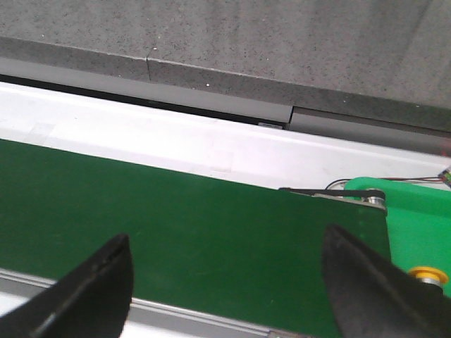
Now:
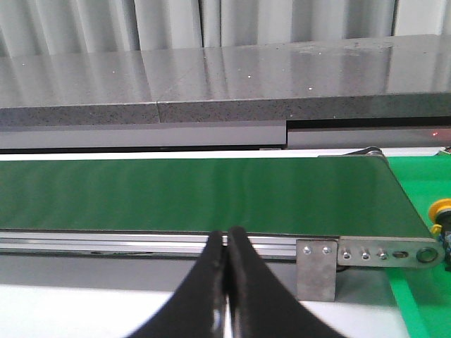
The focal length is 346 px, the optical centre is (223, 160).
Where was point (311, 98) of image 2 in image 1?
[328, 89]
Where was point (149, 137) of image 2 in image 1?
[137, 90]
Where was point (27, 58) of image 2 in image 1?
out of view
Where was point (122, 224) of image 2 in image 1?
hidden
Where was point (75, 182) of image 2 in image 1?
[47, 193]
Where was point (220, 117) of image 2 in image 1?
[219, 88]
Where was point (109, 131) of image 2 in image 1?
[91, 76]
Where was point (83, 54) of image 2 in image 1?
out of view
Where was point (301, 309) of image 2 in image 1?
on the gripper
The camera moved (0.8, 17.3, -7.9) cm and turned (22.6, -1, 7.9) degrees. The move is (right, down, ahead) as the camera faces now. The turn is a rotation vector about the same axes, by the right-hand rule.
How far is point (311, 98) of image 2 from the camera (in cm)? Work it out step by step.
Match in image 1: (328, 89)
Lens distortion: small
With the camera's turn undone = (328, 89) rotated by (-22.6, 1, -7.9) degrees = (332, 213)
Shift in y = 213 - 98 = 115 px
Pixels from centre = 213 - 160 = 53 px
Depth = (focal length * move down - pixels from centre * move ahead) / shift = (346 * 17.3 - 53 * (-7.9)) / 115 = (5985.8 - (-418.7)) / 115 = 6404.5 / 115 = 55.7 cm
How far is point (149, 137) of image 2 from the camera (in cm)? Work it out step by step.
Match in image 1: (137, 90)
Lens distortion: small
With the camera's turn undone = (137, 90) rotated by (-22.6, 1, -7.9) degrees = (144, 240)
Shift in y = 240 - 137 = 103 px
Pixels from centre = 240 - 160 = 80 px
Depth = (focal length * move down - pixels from centre * move ahead) / shift = (346 * 17.3 - 80 * (-7.9)) / 103 = (5985.8 - (-632)) / 103 = 6617.8 / 103 = 64.3 cm
